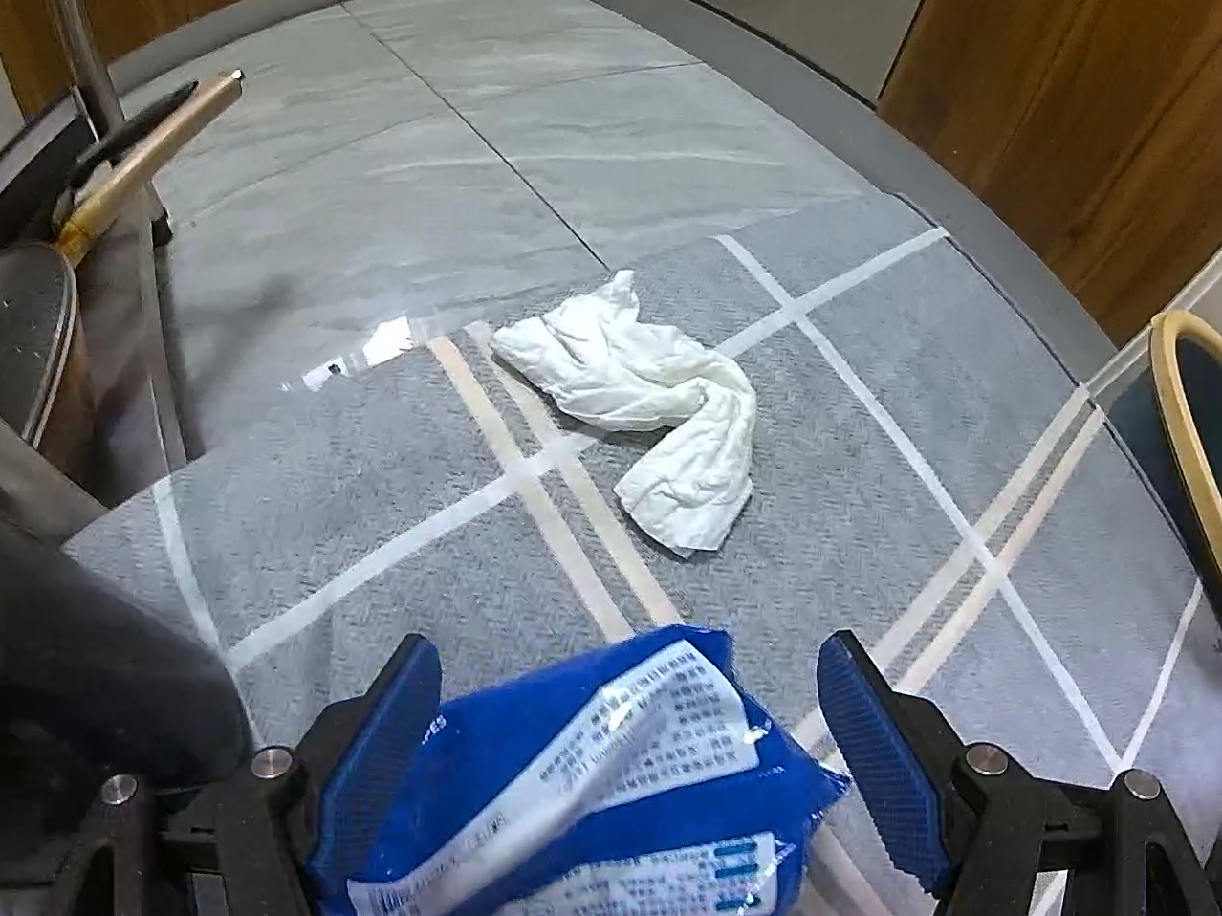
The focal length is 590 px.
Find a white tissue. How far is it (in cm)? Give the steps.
Position in the image: (613, 371)
Edge pixels: (567, 300), (741, 509)
Apparent size = sqrt((741 - 567)^2 + (509 - 300)^2) = 272 px
True size: about 9.2 cm
Depth = focal length * true size / apparent size = 590 * 9.2 / 272 = 20.0 cm
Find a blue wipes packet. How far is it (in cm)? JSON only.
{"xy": [607, 798], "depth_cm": 12.3}
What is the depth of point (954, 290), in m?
0.254
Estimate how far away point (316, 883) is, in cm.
5.4
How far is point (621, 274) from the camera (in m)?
0.195
